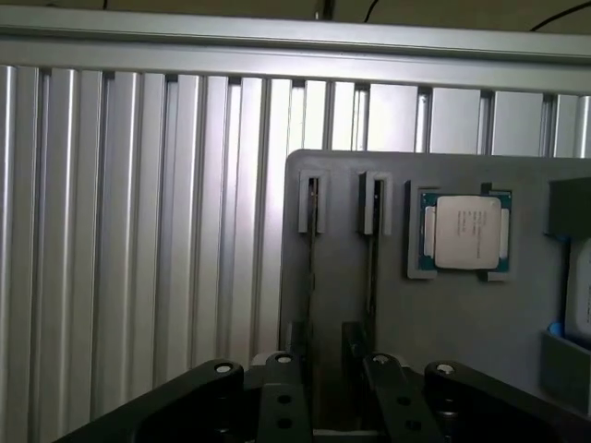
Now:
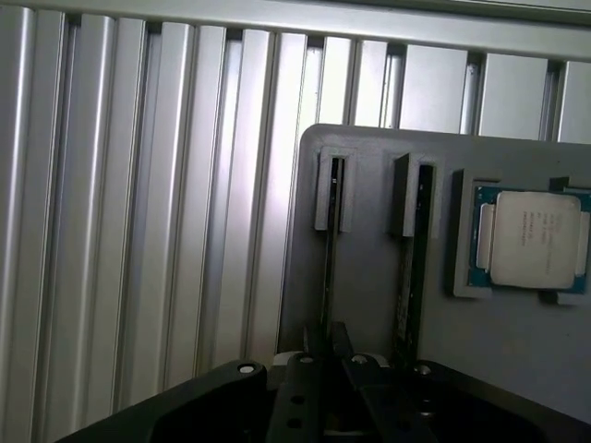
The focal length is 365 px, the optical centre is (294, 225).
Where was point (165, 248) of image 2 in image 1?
[189, 250]
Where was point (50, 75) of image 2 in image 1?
[94, 121]
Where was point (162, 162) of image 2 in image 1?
[183, 185]
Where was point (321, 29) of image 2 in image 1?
[302, 75]
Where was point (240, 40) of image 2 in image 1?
[239, 85]
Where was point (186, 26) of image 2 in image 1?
[197, 77]
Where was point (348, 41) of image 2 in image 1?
[324, 82]
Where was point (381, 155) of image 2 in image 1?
[349, 172]
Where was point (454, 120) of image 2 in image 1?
[408, 141]
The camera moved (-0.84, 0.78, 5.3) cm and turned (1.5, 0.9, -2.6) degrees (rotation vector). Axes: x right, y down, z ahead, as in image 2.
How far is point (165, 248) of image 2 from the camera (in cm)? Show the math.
Match in image 1: (189, 250)
Lens distortion: small
Corrected for the turn = (189, 250) rotated by (-1.5, -0.9, 2.6) degrees = (181, 255)
Parallax in x = 181 - 165 = 16 px
Pixels from centre = 181 - 294 = -113 px
Depth = (focal length × move right - pixels from centre × move ahead) / parallax = (365 × (-0.84) - (-113) × 5.3) / 16 = (-306.6 - (-598.9)) / 16 = 292.3 / 16 = 18.3 cm
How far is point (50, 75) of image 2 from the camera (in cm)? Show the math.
Match in image 1: (94, 121)
Lens distortion: small
Corrected for the turn = (94, 121) rotated by (-1.5, -0.9, 2.6) degrees = (93, 121)
Parallax in y = 121 - 75 = 46 px
Pixels from centre = 121 - 225 = -104 px
Depth = (focal length × move down - pixels from centre × move ahead) / parallax = (365 × 0.78 - (-104) × 5.3) / 46 = (284.7 - (-551.2)) / 46 = 835.9 / 46 = 18.2 cm
